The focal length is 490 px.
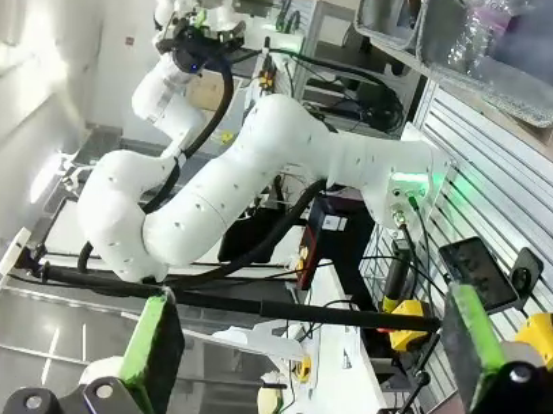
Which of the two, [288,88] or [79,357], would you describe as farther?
[79,357]

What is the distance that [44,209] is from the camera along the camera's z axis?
4.047 meters

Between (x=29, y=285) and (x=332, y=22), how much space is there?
8.906 ft

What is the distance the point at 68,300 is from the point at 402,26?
3.229 m

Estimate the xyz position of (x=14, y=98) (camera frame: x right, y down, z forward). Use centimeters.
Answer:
(-192.7, -76.1, 320.0)

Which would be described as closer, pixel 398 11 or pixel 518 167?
pixel 518 167

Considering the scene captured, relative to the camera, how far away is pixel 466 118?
869mm

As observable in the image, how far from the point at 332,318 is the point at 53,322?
9.773ft

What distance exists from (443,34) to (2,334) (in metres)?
3.093

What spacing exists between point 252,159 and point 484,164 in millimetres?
404

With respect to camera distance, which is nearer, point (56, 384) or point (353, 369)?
point (353, 369)

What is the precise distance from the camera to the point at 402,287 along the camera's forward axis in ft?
3.244

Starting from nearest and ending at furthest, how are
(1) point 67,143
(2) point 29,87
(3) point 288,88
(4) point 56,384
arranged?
(3) point 288,88
(4) point 56,384
(2) point 29,87
(1) point 67,143

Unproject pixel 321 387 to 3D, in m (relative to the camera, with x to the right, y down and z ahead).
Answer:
(0.101, 0.425, 1.103)

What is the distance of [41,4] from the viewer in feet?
10.783

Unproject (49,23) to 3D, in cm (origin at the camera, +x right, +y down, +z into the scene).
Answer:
(-186.4, -145.5, 352.8)

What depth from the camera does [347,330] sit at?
102.5 cm

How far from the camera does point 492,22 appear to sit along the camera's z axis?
0.548 m

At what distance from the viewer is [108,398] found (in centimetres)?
10.2

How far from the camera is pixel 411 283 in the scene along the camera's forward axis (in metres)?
0.966

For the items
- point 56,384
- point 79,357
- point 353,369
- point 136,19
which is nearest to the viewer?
point 353,369

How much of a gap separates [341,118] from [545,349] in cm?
207.9

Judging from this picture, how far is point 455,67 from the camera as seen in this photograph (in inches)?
22.57
